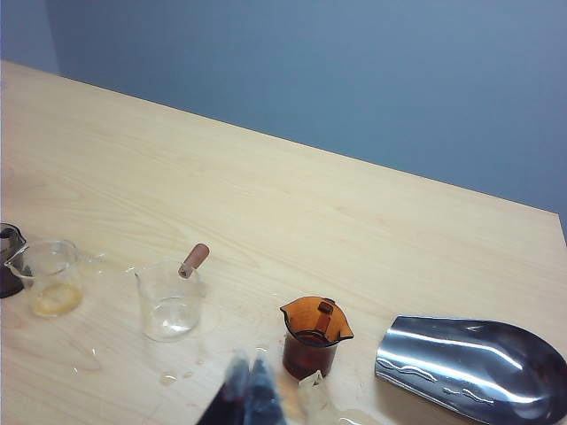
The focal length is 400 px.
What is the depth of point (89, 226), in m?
0.55
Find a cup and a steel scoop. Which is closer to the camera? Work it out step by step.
Cup: at (170, 296), depth ≈ 46.4 cm
Steel scoop: at (489, 371), depth ≈ 39.9 cm
Comparison: 39.9 < 46.4
Answer: steel scoop
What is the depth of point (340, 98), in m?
0.76
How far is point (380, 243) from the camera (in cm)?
59.2
